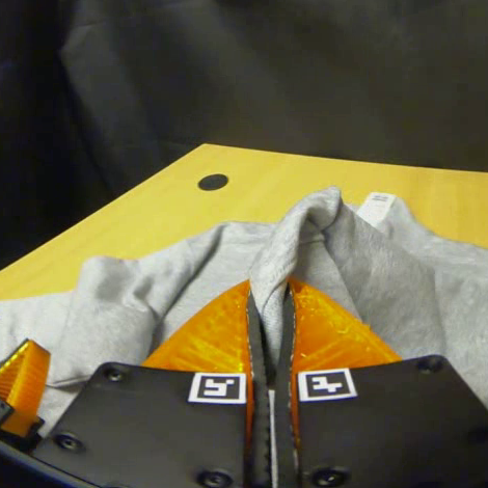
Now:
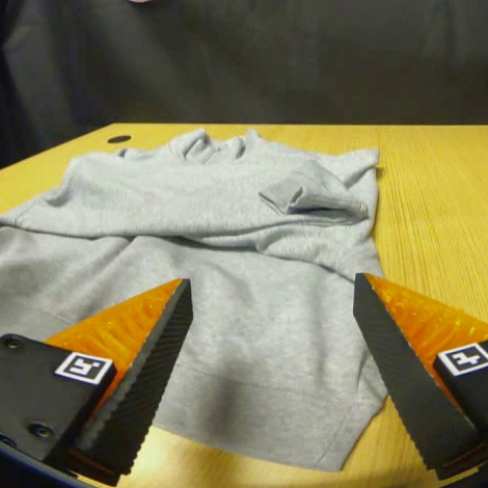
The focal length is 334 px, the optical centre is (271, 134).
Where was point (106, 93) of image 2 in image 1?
[191, 104]
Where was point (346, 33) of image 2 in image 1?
out of view
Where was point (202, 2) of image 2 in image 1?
[318, 0]
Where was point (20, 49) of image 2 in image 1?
[81, 53]
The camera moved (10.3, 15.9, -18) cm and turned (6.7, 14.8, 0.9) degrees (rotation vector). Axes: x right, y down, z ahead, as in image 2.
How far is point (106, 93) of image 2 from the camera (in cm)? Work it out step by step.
In image 1: (191, 104)
Lens distortion: too large to triangulate
Depth ≈ 86.0 cm
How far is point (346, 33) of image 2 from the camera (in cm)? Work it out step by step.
In image 1: out of view, so can't triangulate
Depth ≈ 66.7 cm
